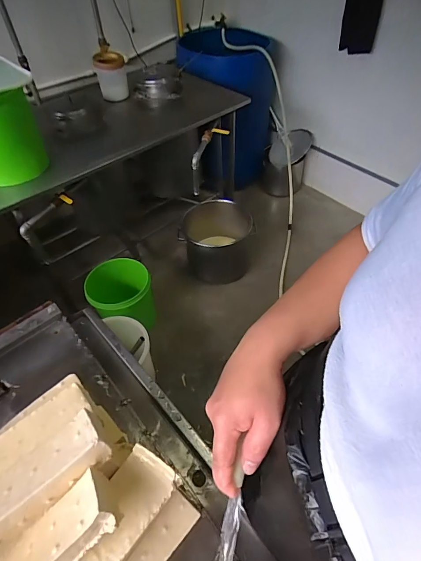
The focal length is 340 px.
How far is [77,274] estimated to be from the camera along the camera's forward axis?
6.579 ft

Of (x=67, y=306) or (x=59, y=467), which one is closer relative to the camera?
(x=59, y=467)

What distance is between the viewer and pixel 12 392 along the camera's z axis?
27.48 inches

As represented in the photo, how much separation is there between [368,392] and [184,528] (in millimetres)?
400

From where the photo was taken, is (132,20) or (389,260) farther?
(132,20)

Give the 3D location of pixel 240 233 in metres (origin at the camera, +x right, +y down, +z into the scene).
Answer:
(0.188, -0.290, 2.135)

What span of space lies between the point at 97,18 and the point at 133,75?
1.135 feet

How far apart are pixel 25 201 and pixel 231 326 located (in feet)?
3.439

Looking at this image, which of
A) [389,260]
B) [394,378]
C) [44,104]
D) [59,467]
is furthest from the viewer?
[44,104]

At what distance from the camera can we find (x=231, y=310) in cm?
177.2

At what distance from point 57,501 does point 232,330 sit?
4.182ft

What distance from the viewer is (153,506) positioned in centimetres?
48.3

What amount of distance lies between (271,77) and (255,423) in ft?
7.588

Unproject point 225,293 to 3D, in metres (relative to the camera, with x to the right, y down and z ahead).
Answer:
(0.081, 0.069, 1.838)

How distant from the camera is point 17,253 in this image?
1.739 m

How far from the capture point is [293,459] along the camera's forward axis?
13.00 inches

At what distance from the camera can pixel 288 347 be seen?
0.392 metres

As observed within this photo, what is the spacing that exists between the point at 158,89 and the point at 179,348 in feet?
4.100

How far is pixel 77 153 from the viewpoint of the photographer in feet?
4.909

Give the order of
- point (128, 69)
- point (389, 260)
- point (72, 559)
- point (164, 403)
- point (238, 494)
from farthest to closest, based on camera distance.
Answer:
point (128, 69) > point (164, 403) > point (72, 559) > point (238, 494) > point (389, 260)

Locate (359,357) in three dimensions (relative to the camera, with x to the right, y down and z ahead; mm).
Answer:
(115, 60, 267)

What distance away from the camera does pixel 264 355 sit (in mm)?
383
